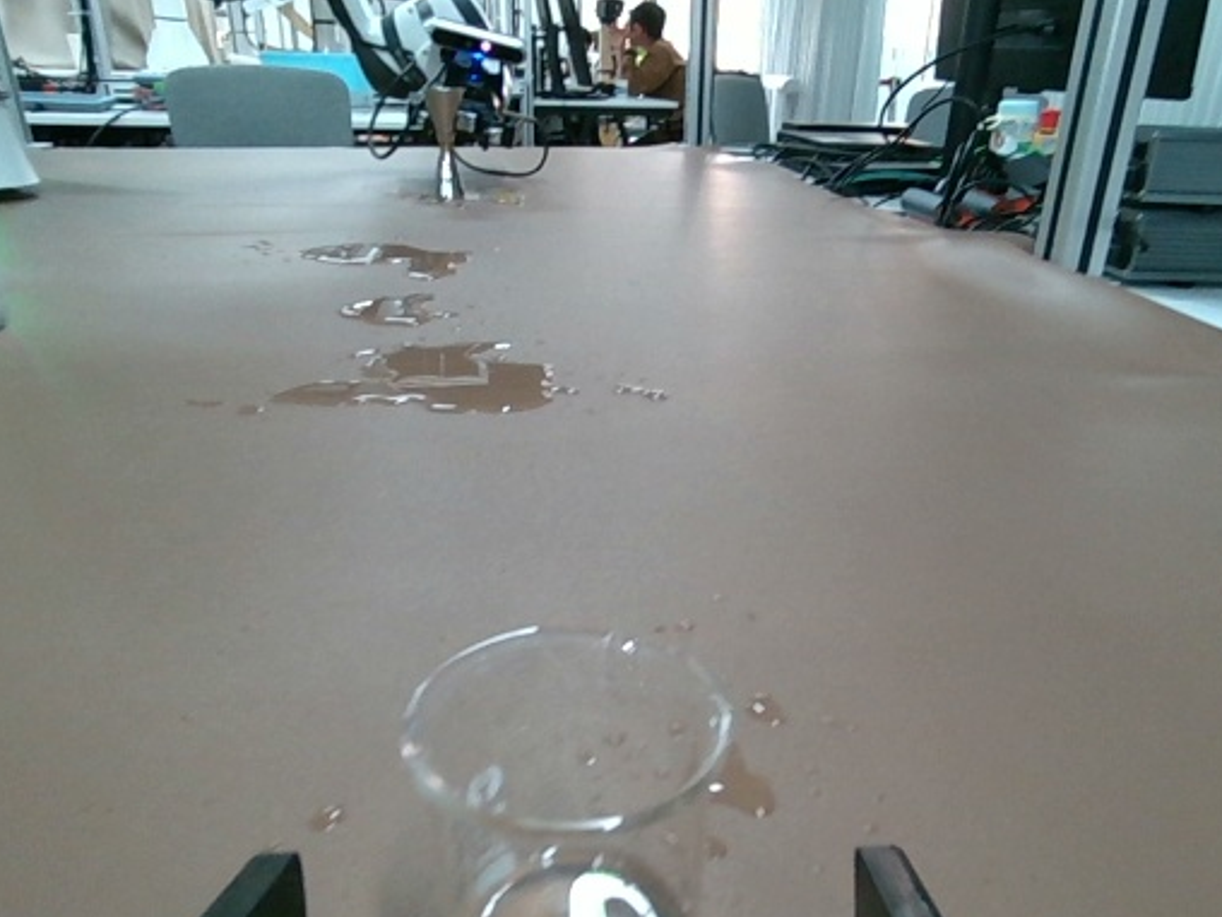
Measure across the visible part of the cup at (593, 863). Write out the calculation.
Physical span ≈ 5.5 cm
Edge pixels: (447, 842), (701, 880)
Span in the image = sqrt((701 - 447)^2 + (880 - 842)^2) = 257 px
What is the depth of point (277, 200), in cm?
102.9
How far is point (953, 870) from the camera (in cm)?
19.8
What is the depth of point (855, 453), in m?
0.407
